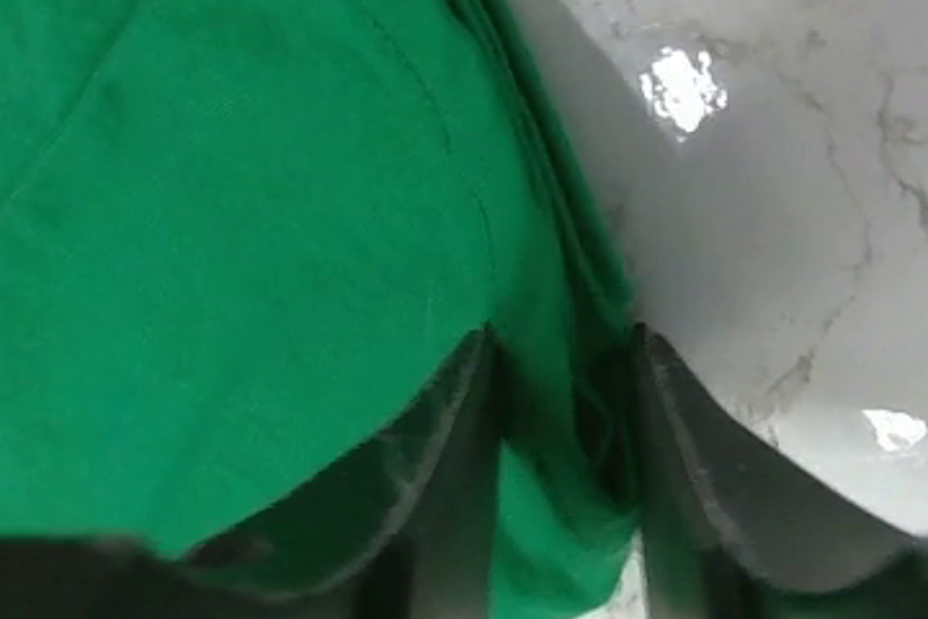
the green cloth at <161, 143> distance from fingertips (cm):
7.8
